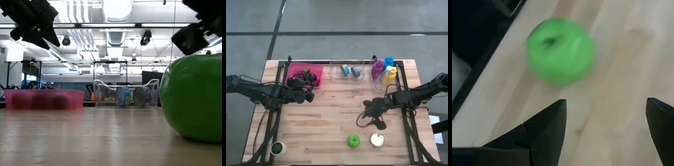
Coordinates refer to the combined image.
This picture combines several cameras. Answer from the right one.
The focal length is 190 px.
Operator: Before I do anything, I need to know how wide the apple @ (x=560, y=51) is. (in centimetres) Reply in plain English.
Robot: Probably around 7.4 centimeters.
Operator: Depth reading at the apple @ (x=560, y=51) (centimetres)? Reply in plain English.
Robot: That's 19.9 centimeters.
